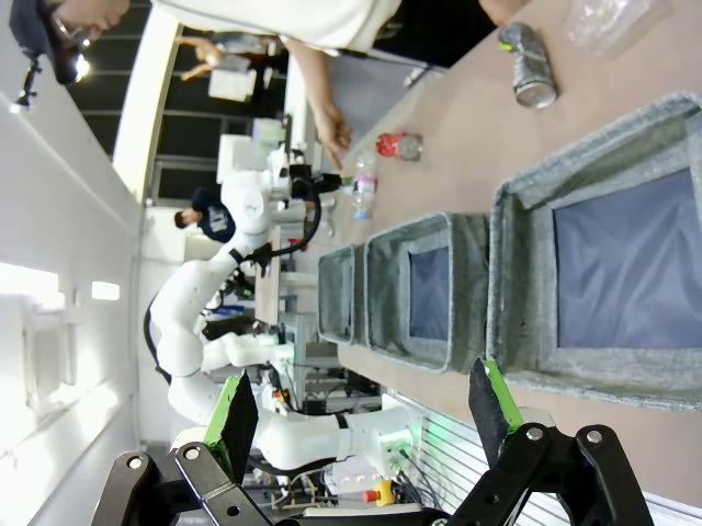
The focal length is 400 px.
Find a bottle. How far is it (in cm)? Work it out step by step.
Position in the image: (366, 161)
Edge pixels: (361, 219), (368, 150)
Span in the image = √((368 − 361)² + (219 − 150)²) = 69 px
Physical span ≈ 17.0 cm
Distance = focal length × physical span ÷ span in the image = 400 × 17.0 ÷ 69 = 98.6 cm
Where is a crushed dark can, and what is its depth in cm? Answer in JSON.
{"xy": [534, 84], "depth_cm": 39.8}
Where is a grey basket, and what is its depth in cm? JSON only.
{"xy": [459, 232], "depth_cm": 51.3}
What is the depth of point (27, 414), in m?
1.878
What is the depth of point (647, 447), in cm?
27.7
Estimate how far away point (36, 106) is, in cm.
197.3
